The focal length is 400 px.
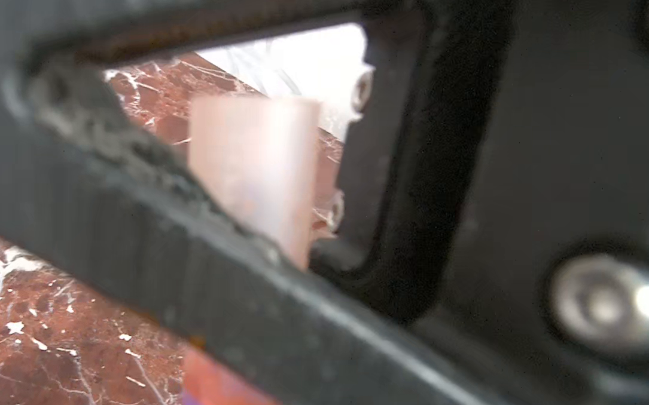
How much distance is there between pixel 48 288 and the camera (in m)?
0.280

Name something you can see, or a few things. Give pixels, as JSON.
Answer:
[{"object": "pale pen cap", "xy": [250, 168]}]

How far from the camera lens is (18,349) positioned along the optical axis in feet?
0.791

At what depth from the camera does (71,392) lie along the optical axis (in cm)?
24.4

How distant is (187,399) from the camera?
2.08 inches
